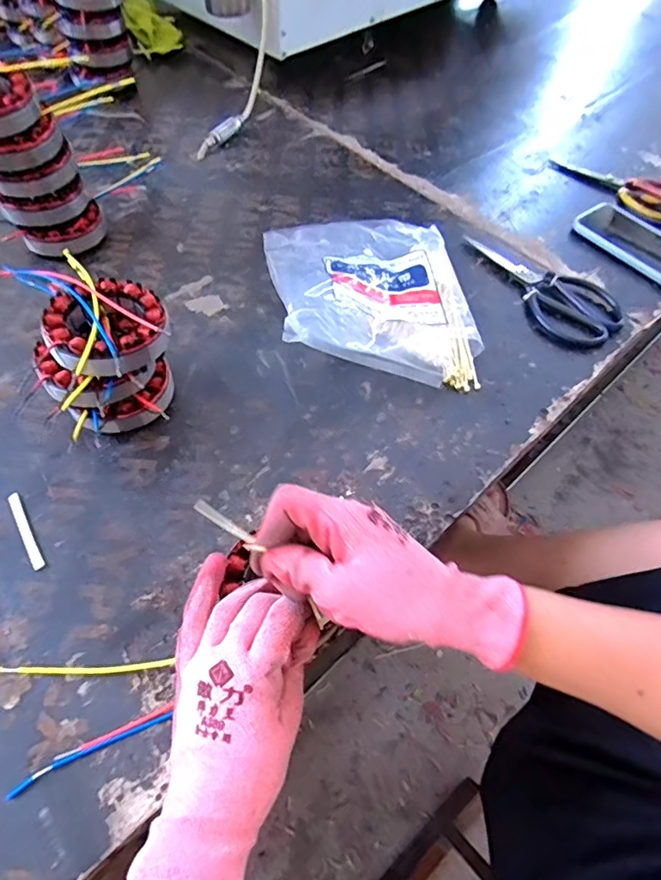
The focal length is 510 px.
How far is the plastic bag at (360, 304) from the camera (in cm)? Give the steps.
Edges: (283, 332), (480, 334)
True size ≈ 20.3 cm
Size in pixels = √((480 - 283)² + (334 - 332)²) = 197 px
Depth = focal length × true size / size in pixels = 510 × 20.3 / 197 = 52.6 cm
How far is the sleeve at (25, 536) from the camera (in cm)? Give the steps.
Edges: (11, 494), (41, 570)
True size ≈ 6.0 cm
Size in pixels = √((41 - 11)² + (570 - 494)²) = 82 px
Depth = focal length × true size / size in pixels = 510 × 6.0 / 82 = 37.3 cm
